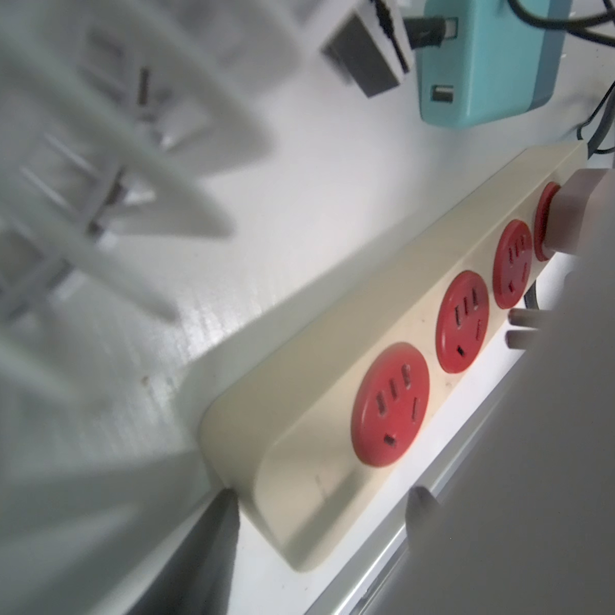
Q: What is the fingertip distance to the power strip near (307, 432), in centimeters? Just the number.
A: 2.3
Q: Which way is the teal charger, left or right of the gripper jaws?
A: right
Q: How far does the TCP still need to travel forward to reach the level of the teal charger, in centimeters? Just the number.
A: 7.7
Q: Is moving up or moving down in the wrist cam view what aims the gripper at the teal charger?
A: up
